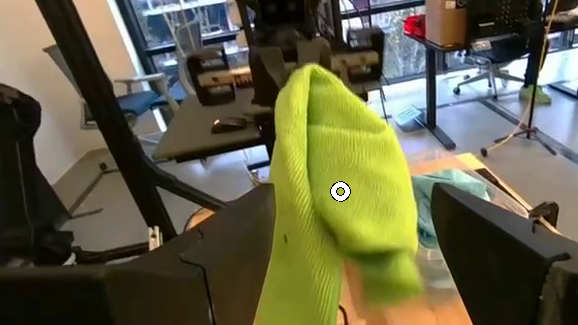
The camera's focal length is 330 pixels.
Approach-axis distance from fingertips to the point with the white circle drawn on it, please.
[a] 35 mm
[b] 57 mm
a
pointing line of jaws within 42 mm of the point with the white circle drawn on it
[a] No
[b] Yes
b
